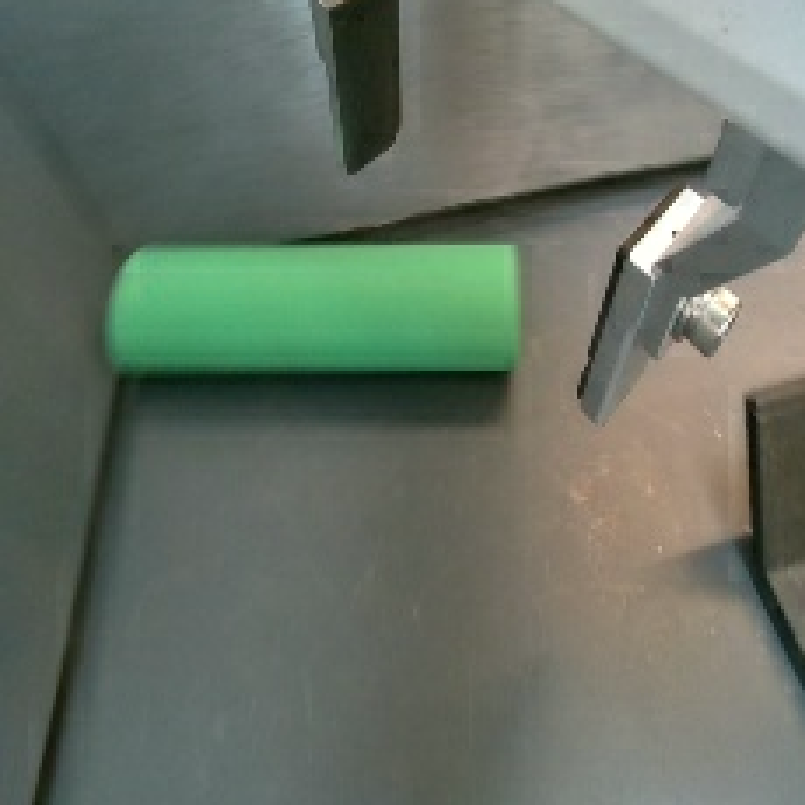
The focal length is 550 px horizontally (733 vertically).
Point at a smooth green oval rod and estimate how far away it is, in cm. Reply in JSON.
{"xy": [267, 309], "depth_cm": 19.9}
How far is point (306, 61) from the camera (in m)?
0.242
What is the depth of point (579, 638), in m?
0.162
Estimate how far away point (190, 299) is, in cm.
20.1
